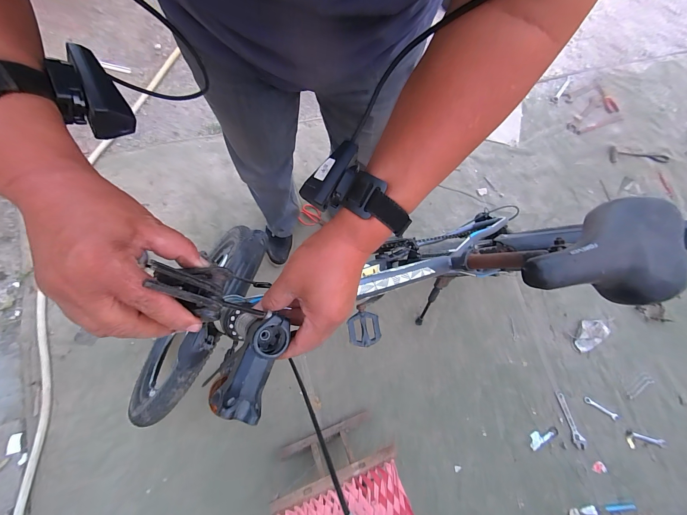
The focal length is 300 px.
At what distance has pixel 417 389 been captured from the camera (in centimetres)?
103.1

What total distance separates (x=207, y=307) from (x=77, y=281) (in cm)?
8.4

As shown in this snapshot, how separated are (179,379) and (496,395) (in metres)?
0.988

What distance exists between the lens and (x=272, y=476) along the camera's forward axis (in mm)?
899

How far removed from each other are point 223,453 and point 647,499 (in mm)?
1349

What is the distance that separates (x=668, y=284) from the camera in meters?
0.380

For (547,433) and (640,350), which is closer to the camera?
(547,433)

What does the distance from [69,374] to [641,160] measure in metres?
2.324

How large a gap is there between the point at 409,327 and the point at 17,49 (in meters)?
1.067

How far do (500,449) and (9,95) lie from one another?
131.7cm

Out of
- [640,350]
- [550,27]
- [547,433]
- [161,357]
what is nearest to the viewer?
[550,27]

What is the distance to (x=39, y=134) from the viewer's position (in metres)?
0.203

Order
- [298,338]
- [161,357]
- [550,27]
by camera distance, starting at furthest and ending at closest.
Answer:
[161,357]
[298,338]
[550,27]

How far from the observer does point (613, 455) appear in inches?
38.27

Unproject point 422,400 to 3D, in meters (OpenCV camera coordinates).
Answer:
(0.272, 0.492, 1.022)

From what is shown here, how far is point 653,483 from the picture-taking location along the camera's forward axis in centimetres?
95.3

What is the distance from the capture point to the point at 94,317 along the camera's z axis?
0.708 ft

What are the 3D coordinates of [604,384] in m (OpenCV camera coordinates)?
(0.920, 0.446, 1.042)

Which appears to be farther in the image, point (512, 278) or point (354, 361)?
point (512, 278)

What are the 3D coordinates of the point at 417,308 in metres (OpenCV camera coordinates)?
(0.270, 0.188, 1.084)

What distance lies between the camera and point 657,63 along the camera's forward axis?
1475mm

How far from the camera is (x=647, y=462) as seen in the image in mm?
965
